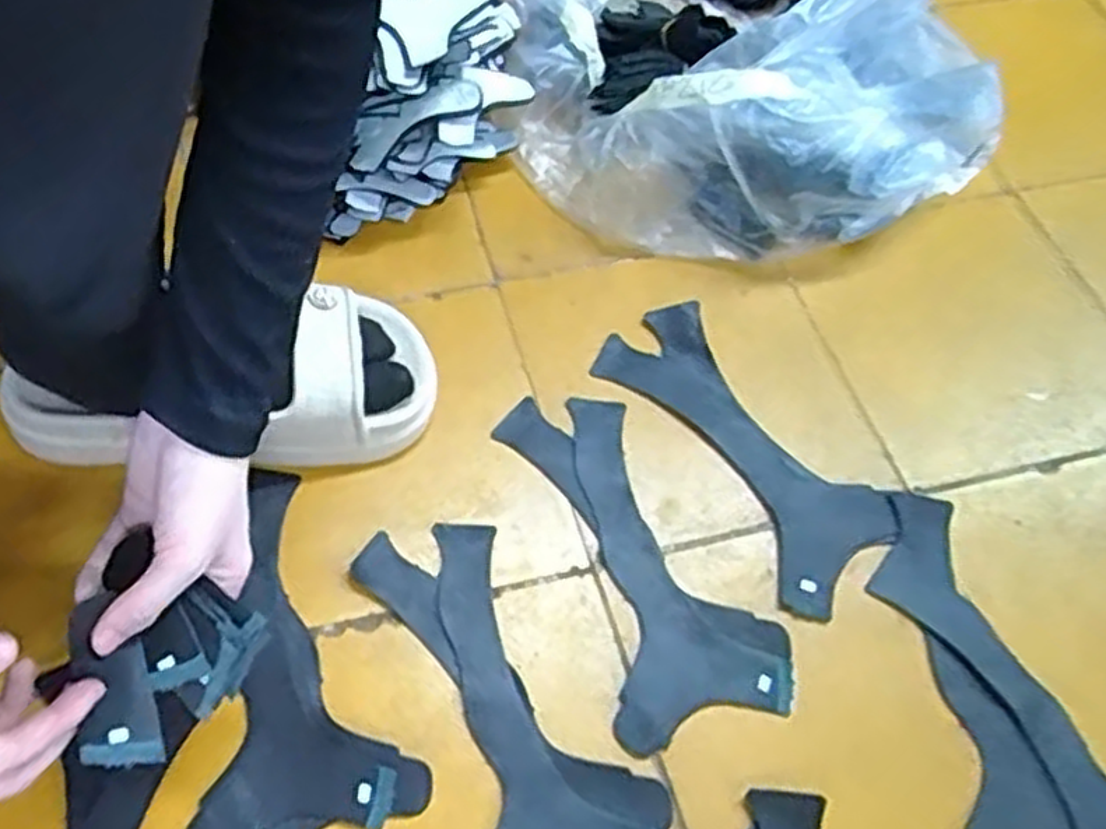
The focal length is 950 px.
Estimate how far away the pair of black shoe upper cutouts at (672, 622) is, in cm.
54.0
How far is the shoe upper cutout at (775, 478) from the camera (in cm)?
57.6
